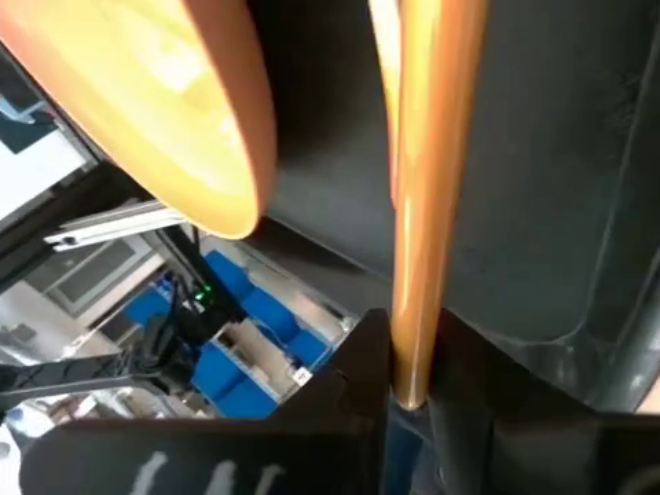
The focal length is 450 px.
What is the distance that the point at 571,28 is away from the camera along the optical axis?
0.079 metres

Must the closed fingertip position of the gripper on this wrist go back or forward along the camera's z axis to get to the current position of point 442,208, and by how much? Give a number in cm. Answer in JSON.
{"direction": "back", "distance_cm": 4.5}

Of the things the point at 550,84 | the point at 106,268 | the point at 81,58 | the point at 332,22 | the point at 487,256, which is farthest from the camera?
the point at 106,268

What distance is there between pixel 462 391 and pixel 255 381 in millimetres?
3154

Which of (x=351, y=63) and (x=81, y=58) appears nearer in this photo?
(x=351, y=63)

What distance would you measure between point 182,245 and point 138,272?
4.438 metres

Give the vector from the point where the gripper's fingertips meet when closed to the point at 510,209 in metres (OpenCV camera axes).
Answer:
(0.034, -0.030, 0.015)

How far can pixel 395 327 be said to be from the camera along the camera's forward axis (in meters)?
0.083

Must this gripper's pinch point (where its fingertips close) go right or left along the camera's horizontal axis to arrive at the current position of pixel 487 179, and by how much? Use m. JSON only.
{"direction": "right", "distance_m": 0.027}

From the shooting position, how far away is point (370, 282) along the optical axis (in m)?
0.224

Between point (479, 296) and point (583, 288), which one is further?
point (479, 296)

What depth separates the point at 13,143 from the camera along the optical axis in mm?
2041

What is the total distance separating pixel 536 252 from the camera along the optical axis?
129 mm

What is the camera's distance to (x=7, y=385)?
0.576 metres

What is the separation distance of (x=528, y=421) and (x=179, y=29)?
18.2 cm

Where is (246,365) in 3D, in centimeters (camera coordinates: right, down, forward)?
(-55.7, 79.7, 307.5)

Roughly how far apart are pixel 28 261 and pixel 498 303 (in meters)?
0.431

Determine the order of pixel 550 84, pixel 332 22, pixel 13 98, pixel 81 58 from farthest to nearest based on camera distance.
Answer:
pixel 13 98 → pixel 81 58 → pixel 332 22 → pixel 550 84

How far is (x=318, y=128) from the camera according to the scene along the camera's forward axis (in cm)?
16.2

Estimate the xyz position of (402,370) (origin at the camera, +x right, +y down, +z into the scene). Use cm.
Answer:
(1.4, 2.4, 8.7)

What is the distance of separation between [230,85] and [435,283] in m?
0.079

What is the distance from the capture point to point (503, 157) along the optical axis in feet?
0.367

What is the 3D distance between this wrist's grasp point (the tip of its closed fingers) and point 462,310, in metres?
0.089

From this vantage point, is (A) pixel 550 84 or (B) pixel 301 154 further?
(B) pixel 301 154

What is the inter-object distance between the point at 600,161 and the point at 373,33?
62 mm

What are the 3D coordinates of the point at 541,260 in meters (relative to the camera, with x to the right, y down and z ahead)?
(0.063, 0.004, 0.130)

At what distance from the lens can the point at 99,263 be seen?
4736 millimetres
